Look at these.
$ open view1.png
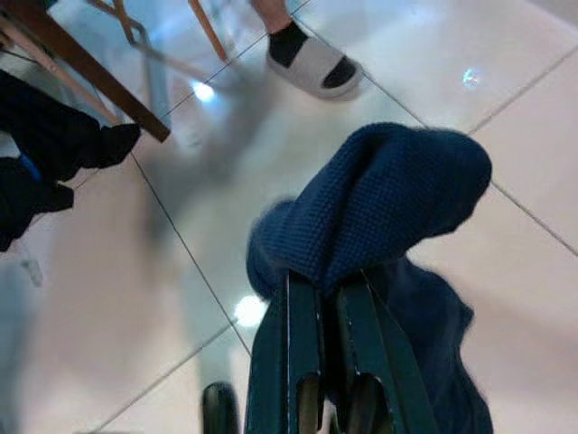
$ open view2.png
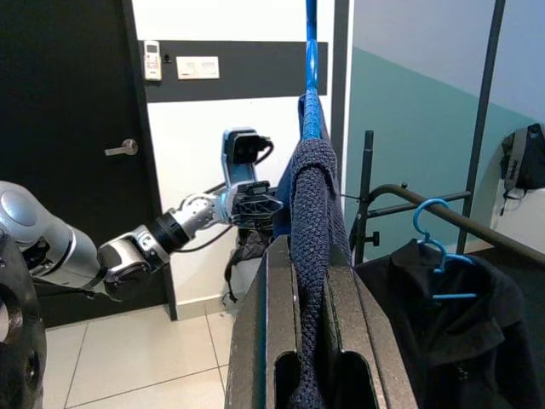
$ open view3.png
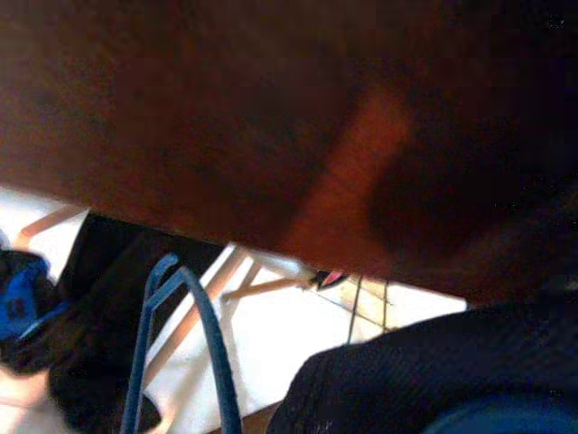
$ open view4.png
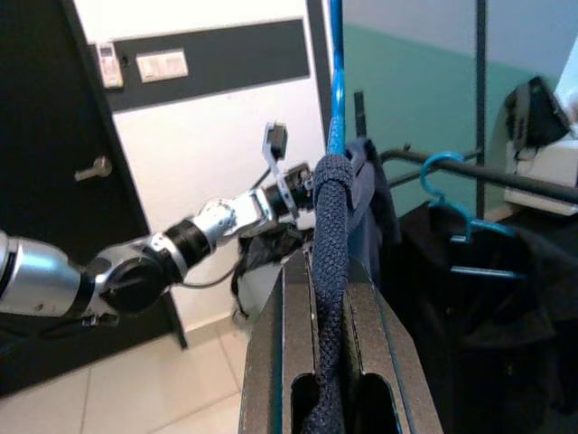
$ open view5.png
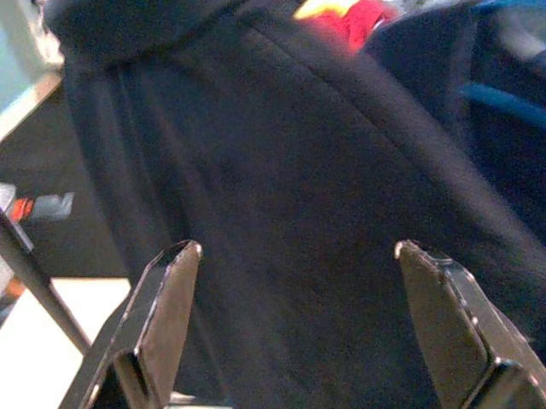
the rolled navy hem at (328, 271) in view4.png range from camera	83 millimetres.
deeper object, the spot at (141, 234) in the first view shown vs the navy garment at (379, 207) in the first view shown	The spot at (141, 234) in the first view shown.
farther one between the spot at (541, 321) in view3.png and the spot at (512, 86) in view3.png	The spot at (512, 86) in view3.png.
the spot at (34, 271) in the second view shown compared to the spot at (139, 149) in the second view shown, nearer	The spot at (34, 271) in the second view shown.
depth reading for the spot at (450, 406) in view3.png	73 millimetres.
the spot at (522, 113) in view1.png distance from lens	715 millimetres.
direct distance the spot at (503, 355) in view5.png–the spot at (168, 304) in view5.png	69 millimetres.
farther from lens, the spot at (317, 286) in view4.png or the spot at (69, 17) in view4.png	The spot at (69, 17) in view4.png.
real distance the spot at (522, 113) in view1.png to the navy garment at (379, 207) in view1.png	792 millimetres.
